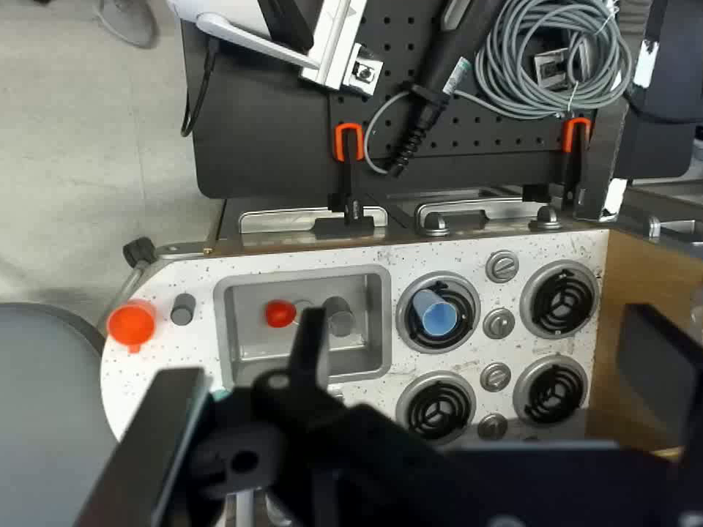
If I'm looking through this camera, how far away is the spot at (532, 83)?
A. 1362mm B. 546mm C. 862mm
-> B
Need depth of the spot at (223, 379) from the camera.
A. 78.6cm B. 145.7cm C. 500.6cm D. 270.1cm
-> A
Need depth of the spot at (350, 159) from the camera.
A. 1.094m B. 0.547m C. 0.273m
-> B
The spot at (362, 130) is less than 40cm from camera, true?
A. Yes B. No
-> B
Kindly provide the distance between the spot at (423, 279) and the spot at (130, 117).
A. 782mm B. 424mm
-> A
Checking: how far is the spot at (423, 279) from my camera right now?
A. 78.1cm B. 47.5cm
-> A
